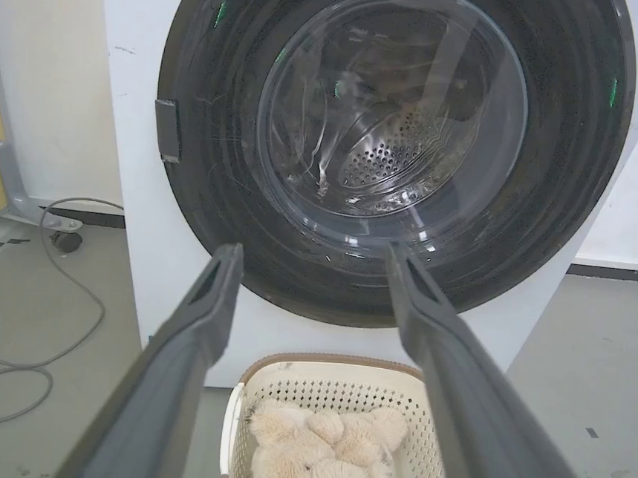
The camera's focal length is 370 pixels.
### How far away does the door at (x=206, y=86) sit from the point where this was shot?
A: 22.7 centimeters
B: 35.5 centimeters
B

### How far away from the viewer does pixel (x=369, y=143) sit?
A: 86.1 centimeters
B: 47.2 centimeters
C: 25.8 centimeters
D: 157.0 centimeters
B

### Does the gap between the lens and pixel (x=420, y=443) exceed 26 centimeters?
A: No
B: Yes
B

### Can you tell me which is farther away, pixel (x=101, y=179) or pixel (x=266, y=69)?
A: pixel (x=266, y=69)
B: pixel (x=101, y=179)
B

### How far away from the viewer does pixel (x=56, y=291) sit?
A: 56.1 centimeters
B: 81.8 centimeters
B

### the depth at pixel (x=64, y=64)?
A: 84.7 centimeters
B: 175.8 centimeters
A

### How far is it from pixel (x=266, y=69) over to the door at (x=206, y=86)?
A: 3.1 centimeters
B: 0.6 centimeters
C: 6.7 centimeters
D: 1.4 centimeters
C

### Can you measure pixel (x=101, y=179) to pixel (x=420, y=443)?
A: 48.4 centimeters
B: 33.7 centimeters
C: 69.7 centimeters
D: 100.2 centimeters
D

